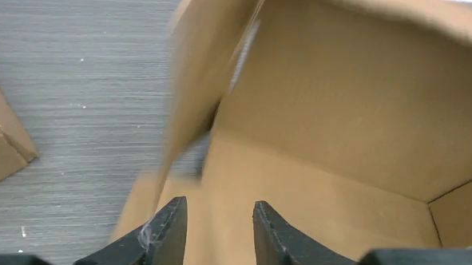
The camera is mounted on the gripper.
Measured against the claw, the box near <344, 126> lies right.
Measured along the approach axis, the fingertips are short of the box near <344, 126> by 12 cm.
